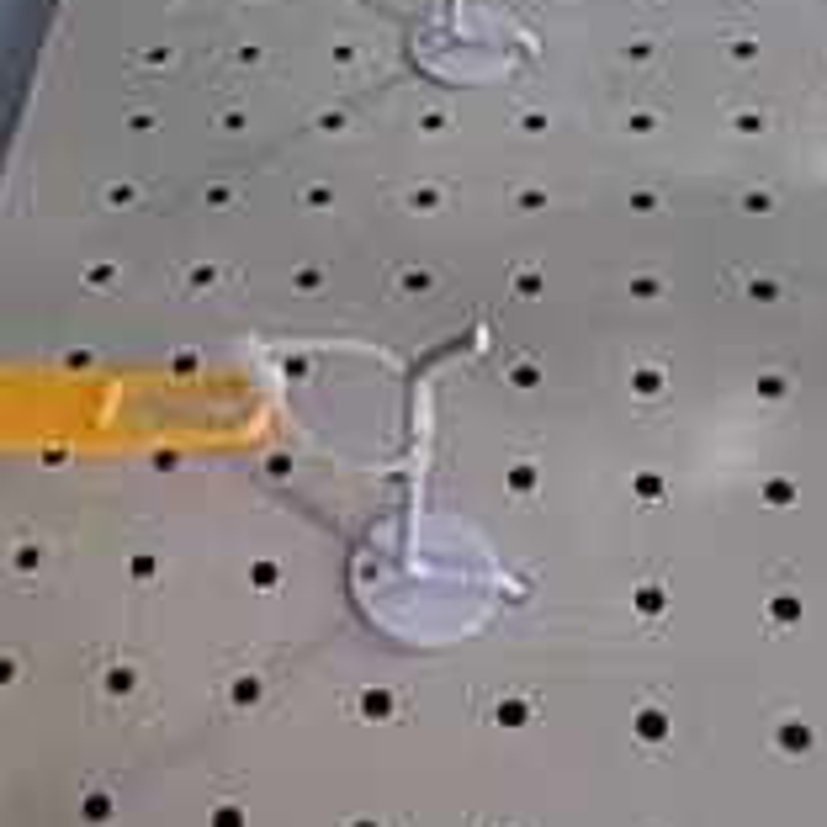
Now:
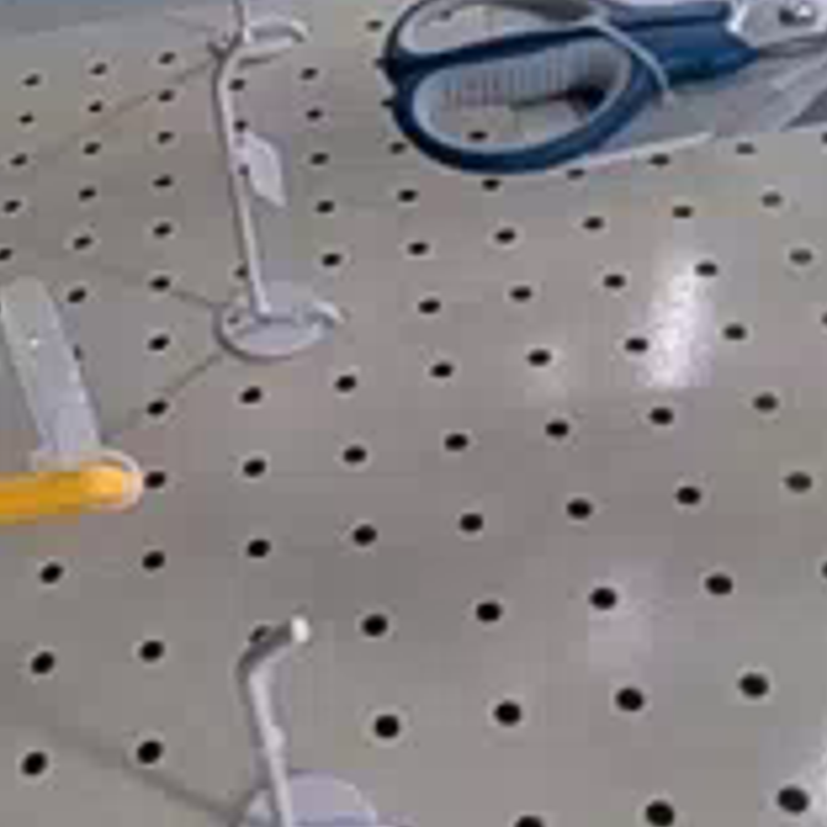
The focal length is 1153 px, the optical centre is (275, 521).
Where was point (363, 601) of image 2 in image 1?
[517, 351]
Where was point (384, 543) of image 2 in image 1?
[549, 296]
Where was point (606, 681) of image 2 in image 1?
[758, 469]
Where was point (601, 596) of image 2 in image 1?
[769, 384]
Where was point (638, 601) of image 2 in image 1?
[807, 395]
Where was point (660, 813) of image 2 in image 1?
[786, 607]
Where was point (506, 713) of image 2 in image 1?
[646, 484]
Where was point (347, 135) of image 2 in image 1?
out of view
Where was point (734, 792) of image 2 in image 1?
out of view
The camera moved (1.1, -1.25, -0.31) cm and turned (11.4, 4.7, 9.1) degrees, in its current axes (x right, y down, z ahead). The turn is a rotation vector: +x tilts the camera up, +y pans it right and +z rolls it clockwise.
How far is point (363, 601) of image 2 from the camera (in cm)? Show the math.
Match in image 1: (517, 351)
Lens distortion: small
With the camera's turn undone = (517, 351) rotated by (-11.4, -4.7, -9.1) degrees = (406, 554)
Disparity in y = 554 − 601 = -47 px
Pixels from centre = 554 − 521 = 33 px
Depth = (focal length × move down − pixels from centre × move ahead) ÷ disparity = (1153 × (-1.25) − 33 × (-0.31)) ÷ (-47) = (-1441.25 − (-10.23)) ÷ (-47) = -1431.02 ÷ (-47) = 30.4 cm
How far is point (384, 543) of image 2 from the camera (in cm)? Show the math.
Match in image 1: (549, 296)
Lens distortion: small
With the camera's turn undone = (549, 296) rotated by (-11.4, -4.7, -9.1) degrees = (427, 497)
Disparity in y = 497 − 543 = -46 px
Pixels from centre = 497 − 521 = -24 px
Depth = (focal length × move down − pixels from centre × move ahead) ÷ disparity = (1153 × (-1.25) − (-24) × (-0.31)) ÷ (-46) = (-1441.25 − 7.44) ÷ (-46) = -1448.69 ÷ (-46) = 31.5 cm
